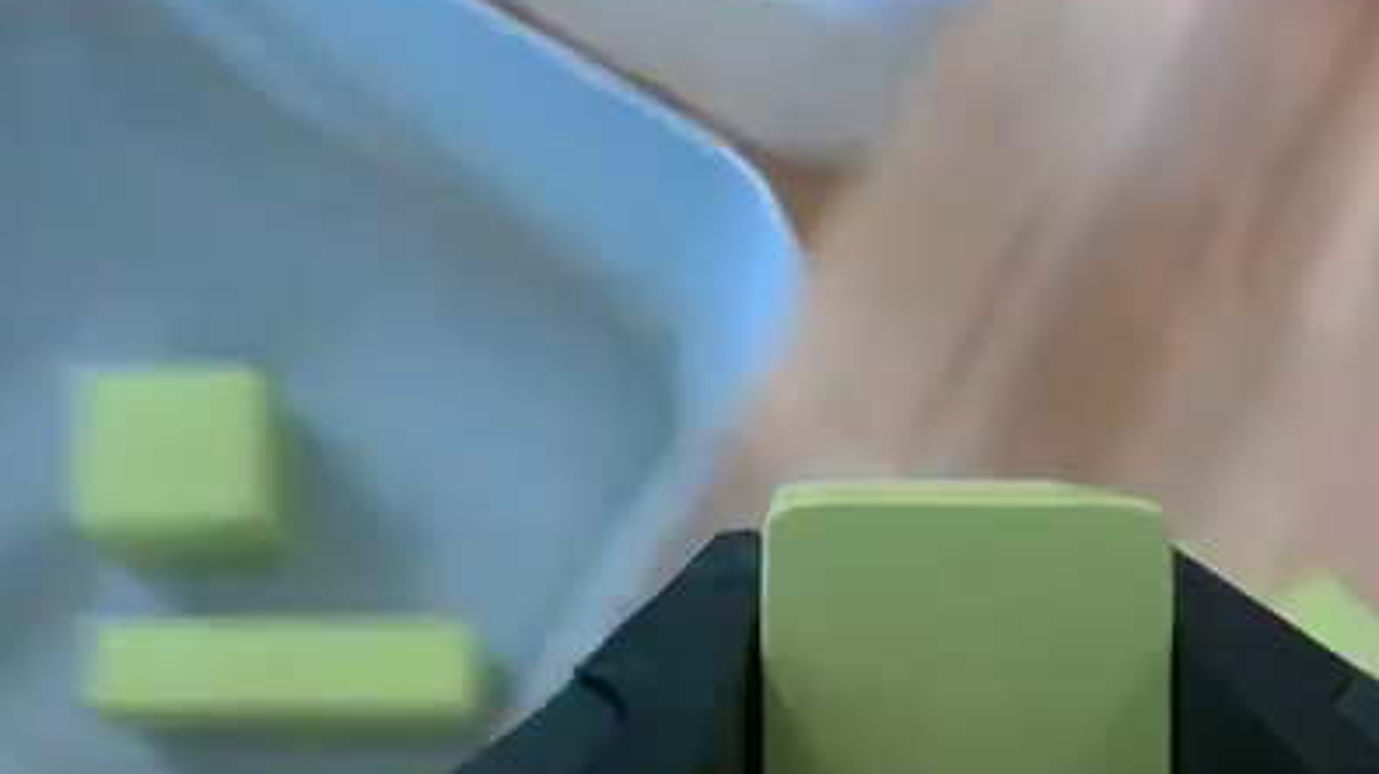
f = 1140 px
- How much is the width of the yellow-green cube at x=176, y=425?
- roughly 35 mm
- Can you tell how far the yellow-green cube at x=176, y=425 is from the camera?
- roughly 203 mm
